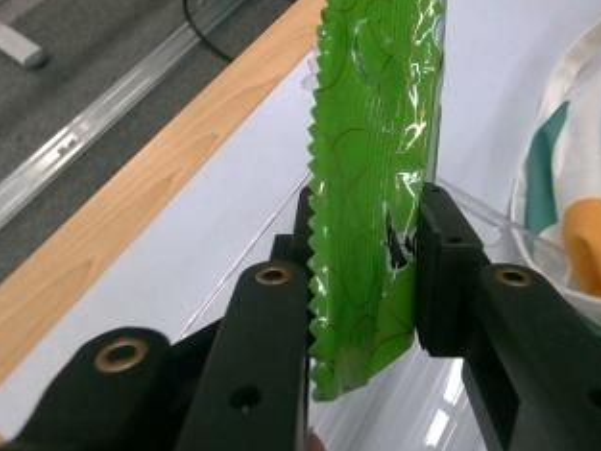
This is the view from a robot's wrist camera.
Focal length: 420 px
**I want to know how far the point at (300, 81) is from the camera.
A: 37.0 centimeters B: 62.2 centimeters**
A

**I want to know how far the point at (18, 166) is from the camera.
A: 73.3 centimeters B: 48.4 centimeters C: 168.5 centimeters D: 111.1 centimeters**
D

**I want to know how far the point at (436, 373) is from the camera.
A: 82.7 centimeters B: 39.2 centimeters C: 56.9 centimeters D: 27.0 centimeters**
D

